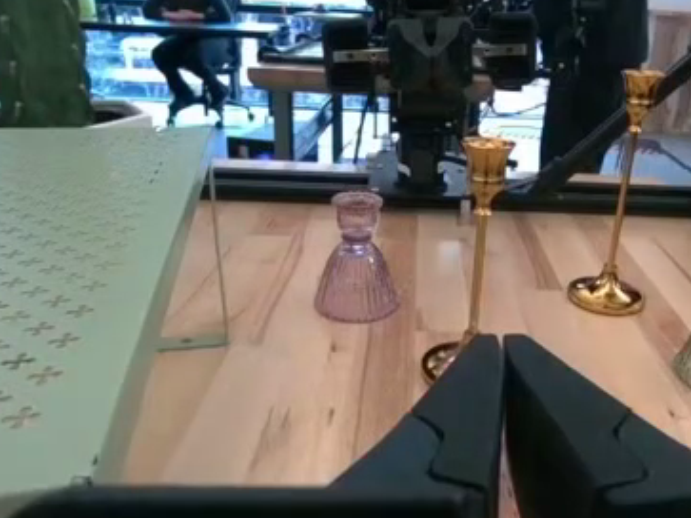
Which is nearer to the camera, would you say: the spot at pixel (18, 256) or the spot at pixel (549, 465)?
The spot at pixel (549, 465).

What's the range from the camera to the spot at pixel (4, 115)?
527 millimeters.

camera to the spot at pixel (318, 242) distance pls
676 millimeters.

